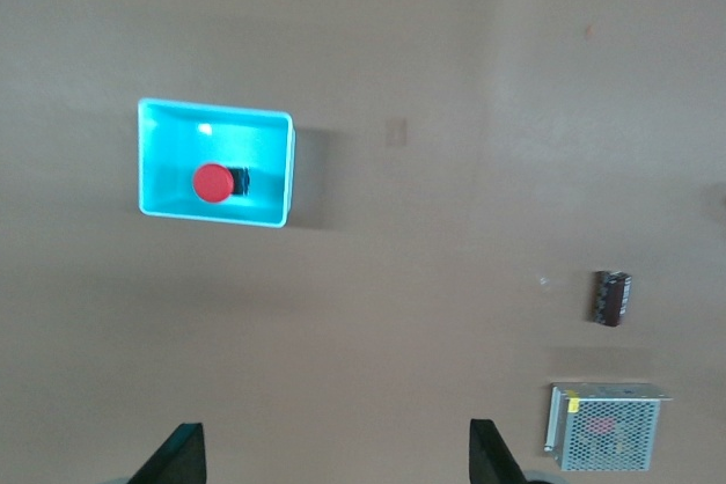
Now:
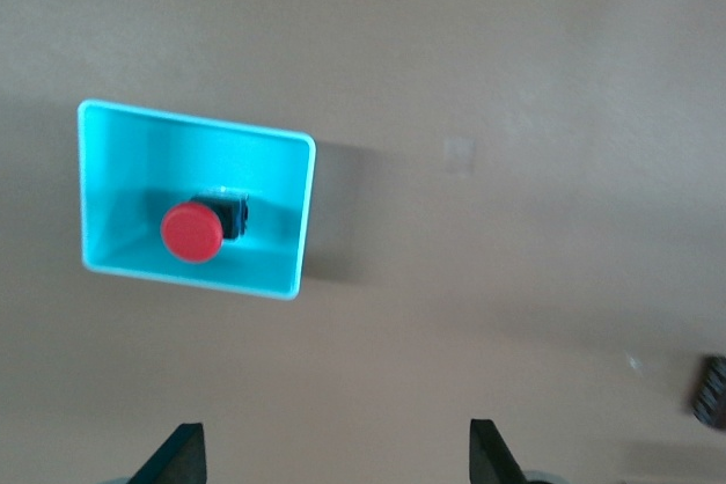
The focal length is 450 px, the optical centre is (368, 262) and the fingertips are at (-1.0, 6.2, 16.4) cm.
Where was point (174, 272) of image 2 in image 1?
[200, 213]
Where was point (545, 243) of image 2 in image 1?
[465, 191]
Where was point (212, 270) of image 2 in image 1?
[226, 211]
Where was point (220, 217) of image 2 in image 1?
[231, 173]
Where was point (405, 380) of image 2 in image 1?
[371, 302]
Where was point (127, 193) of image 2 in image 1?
[168, 166]
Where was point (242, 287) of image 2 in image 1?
[247, 221]
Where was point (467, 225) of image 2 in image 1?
[406, 180]
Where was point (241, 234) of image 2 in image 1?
[245, 192]
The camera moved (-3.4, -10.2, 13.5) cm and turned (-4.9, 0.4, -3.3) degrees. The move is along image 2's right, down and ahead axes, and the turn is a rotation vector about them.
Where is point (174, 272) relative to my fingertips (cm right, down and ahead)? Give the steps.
Same point in image 1: (200, 213)
Lens distortion: small
Corrected for the turn = (200, 213) rotated by (4.9, -0.4, 3.3) degrees = (198, 164)
Parallax in y = 164 - 272 = -108 px
Pixels from centre = 164 - 262 = -98 px
Depth = (focal length * move down - pixels from centre * move ahead) / parallax = (450 * (-10.2) - (-98) * 13.5) / (-108) = (-4590 - (-1323)) / (-108) = -3267 / (-108) = 30.2 cm
Right of the camera = (x - centre x) * depth / focal length = (174 - 368) * 30.2 / 450 = -13.0 cm
Down from the camera = (y - centre y) * depth / focal length = (272 - 262) * 30.2 / 450 = 0.7 cm
Offset = (right, down, depth) - fingertips = (-13.0, 0.7, 30.2) - (-1.0, 6.2, 16.4) = (-12.0, -5.5, 13.8) cm
Between the fingers? no
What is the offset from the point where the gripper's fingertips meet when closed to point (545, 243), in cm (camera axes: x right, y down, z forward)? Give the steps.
Same point in image 1: (465, 191)
Lens distortion: small
Corrected for the turn = (465, 191) rotated by (4.9, -0.4, 3.3) degrees = (468, 157)
Parallax in y = 157 - 243 = -86 px
Pixels from centre = 157 - 262 = -105 px
Depth = (focal length * move down - pixels from centre * move ahead) / parallax = (450 * (-10.2) - (-105) * 13.5) / (-86) = (-4590 - (-1417.5)) / (-86) = -3172.5 / (-86) = 36.9 cm
Right of the camera = (x - centre x) * depth / focal length = (545 - 368) * 36.9 / 450 = 14.5 cm
Down from the camera = (y - centre y) * depth / focal length = (243 - 262) * 36.9 / 450 = -1.6 cm
Offset = (right, down, depth) - fingertips = (14.5, -1.6, 36.9) - (-1.0, 6.2, 16.4) = (15.5, -7.8, 20.5) cm
Between the fingers? no
